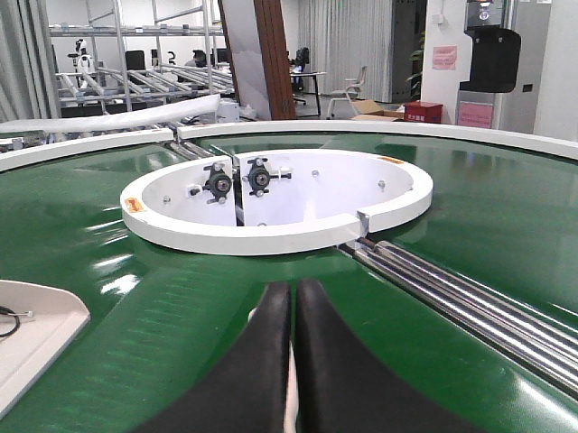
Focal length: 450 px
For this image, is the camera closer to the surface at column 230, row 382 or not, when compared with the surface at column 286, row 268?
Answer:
Yes
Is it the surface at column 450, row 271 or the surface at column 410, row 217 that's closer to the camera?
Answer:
surface at column 450, row 271
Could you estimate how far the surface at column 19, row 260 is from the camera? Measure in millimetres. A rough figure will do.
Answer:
697
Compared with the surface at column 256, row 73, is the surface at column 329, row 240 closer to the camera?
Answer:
Yes
